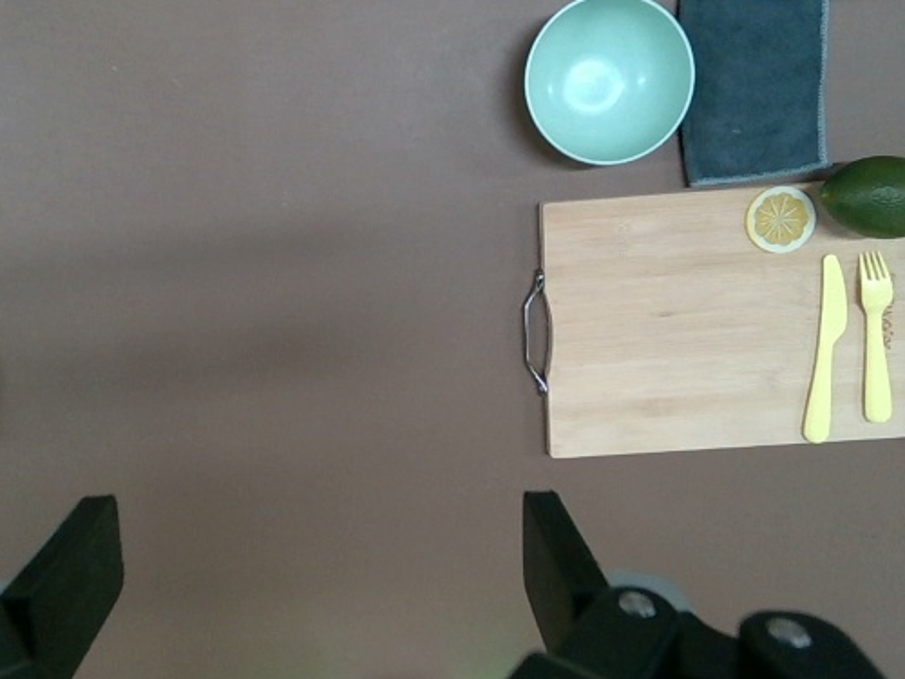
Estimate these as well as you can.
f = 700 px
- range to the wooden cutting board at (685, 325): 620 mm
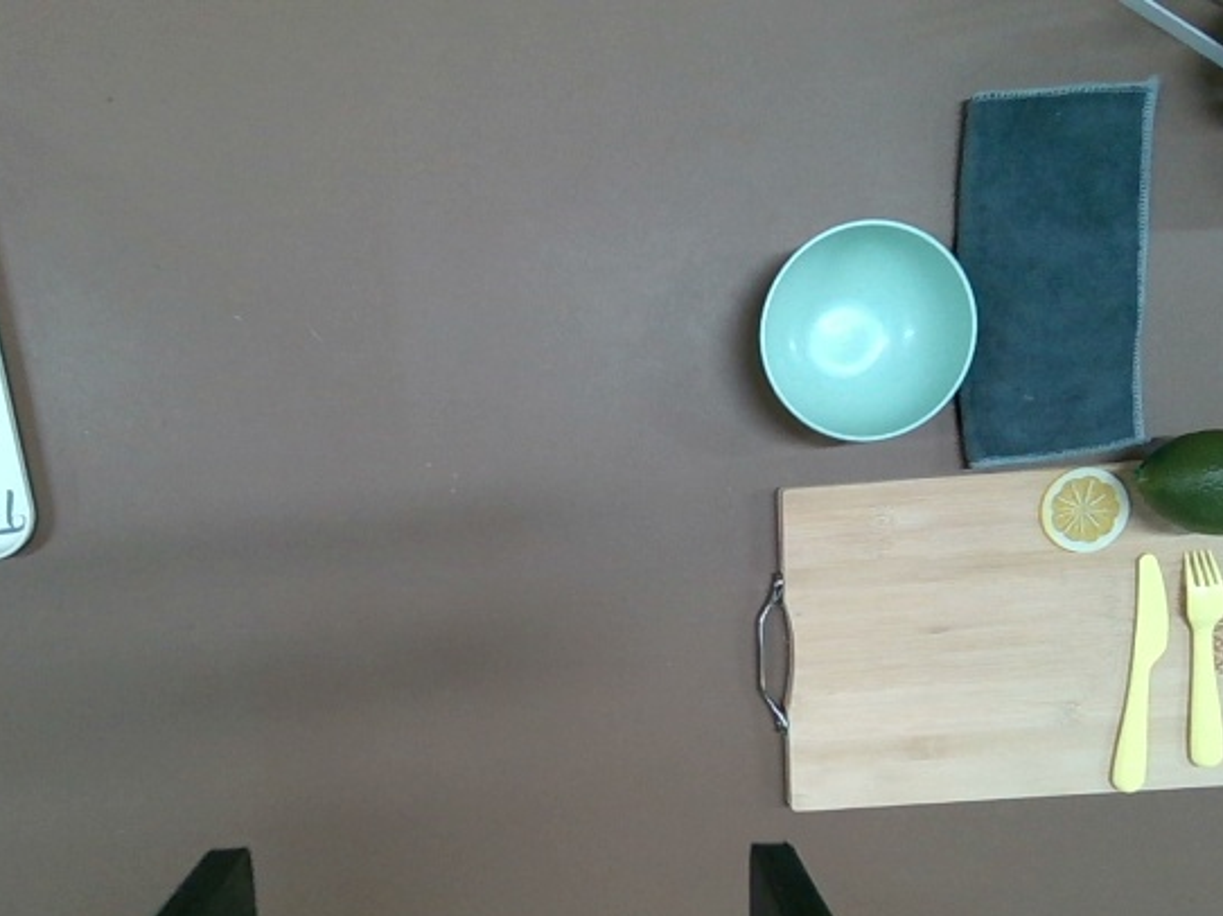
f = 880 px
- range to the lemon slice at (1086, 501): 585 mm
